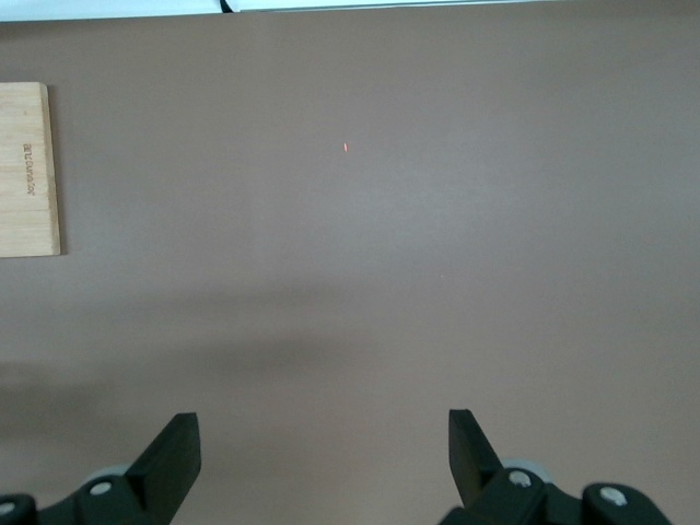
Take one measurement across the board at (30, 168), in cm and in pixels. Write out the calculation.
Real size: about 23.7 cm
Edge pixels: (30, 82), (30, 255)
Size in pixels = 255 - 82 = 173 px
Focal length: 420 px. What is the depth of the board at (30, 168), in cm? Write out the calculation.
Distance from the camera = focal length * real size / size in pixels = 420 * 23.7 / 173 = 57.5 cm
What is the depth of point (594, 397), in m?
0.625
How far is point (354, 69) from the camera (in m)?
0.594
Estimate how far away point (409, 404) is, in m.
0.623
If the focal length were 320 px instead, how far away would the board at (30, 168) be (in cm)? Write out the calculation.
Distance from the camera = focal length * real size / size in pixels = 320 * 23.7 / 173 = 43.8 cm
